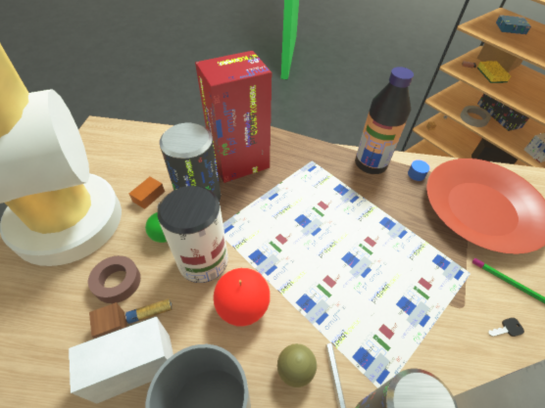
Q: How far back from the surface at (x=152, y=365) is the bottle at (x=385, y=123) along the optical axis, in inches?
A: 6.0 inches
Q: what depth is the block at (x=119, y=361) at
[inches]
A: 12.9 inches
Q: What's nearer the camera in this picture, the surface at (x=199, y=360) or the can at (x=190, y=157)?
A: the surface at (x=199, y=360)
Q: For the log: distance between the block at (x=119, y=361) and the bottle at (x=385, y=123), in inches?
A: 17.4 inches
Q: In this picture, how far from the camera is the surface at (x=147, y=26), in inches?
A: 96.1 inches
